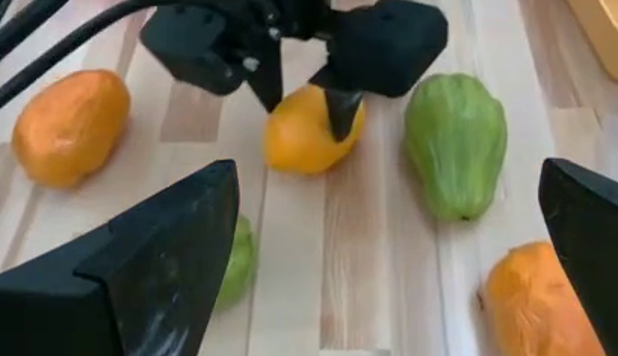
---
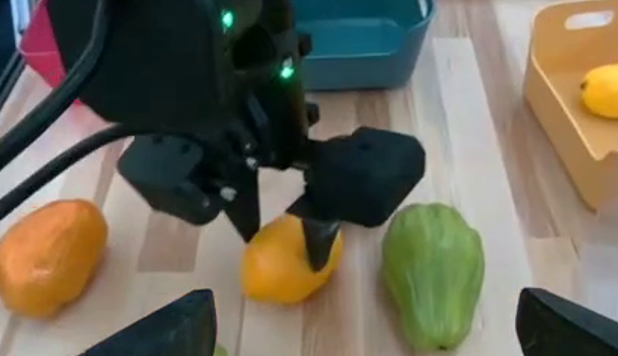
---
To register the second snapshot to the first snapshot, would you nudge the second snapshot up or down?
Up
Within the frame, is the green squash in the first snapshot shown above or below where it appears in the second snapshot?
Above
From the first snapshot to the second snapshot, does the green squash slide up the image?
No
